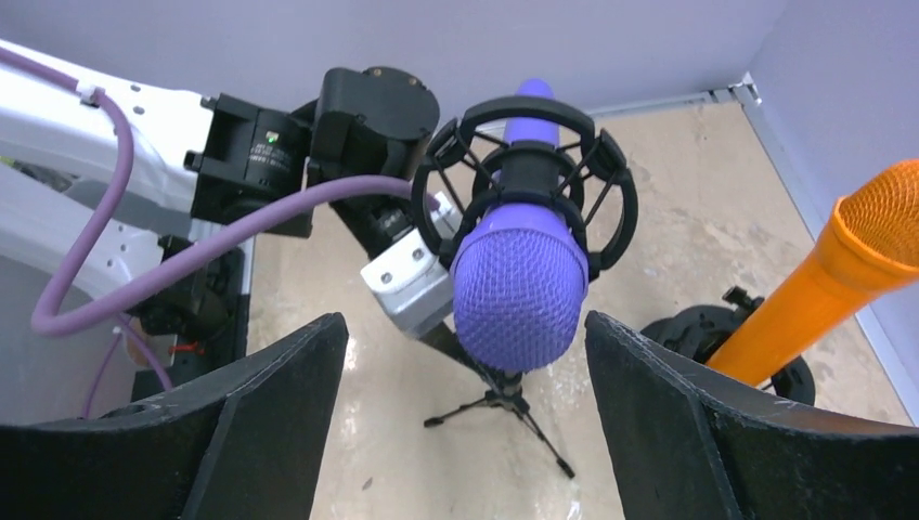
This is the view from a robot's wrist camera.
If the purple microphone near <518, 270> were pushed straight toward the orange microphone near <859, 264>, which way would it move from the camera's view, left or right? right
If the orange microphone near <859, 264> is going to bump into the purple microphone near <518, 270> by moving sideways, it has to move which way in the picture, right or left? left
